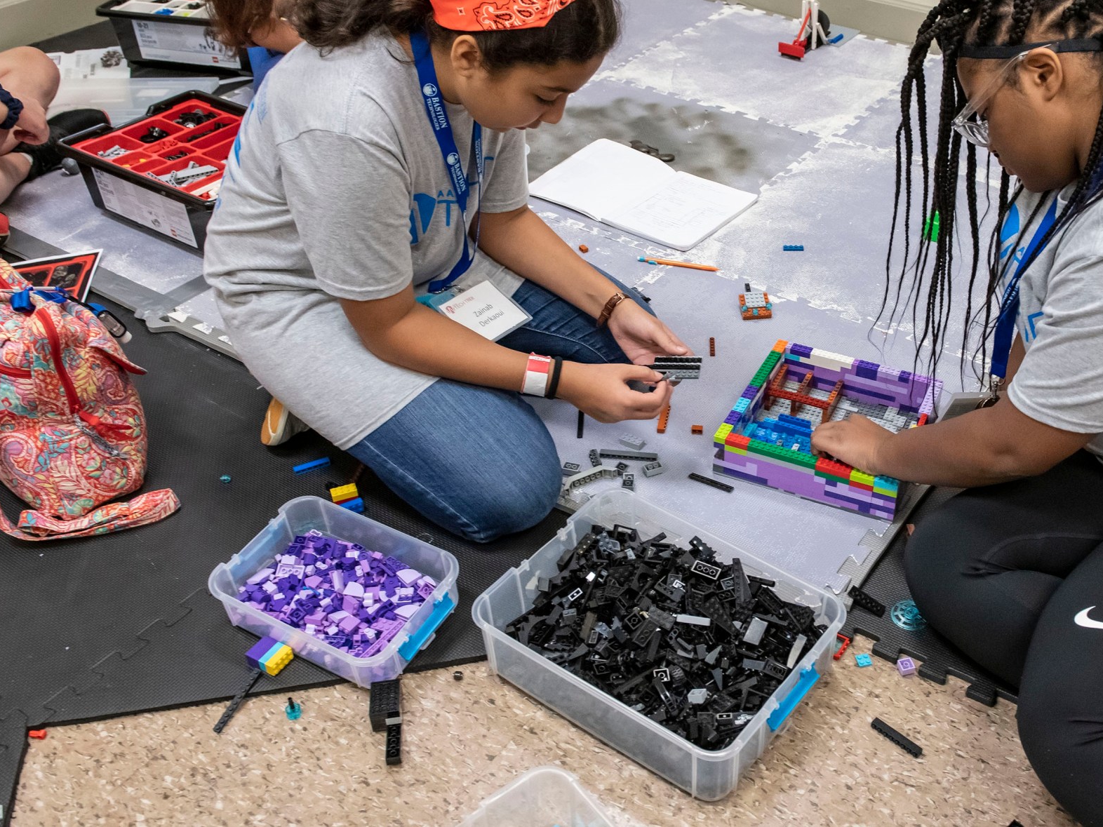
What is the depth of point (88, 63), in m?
3.982
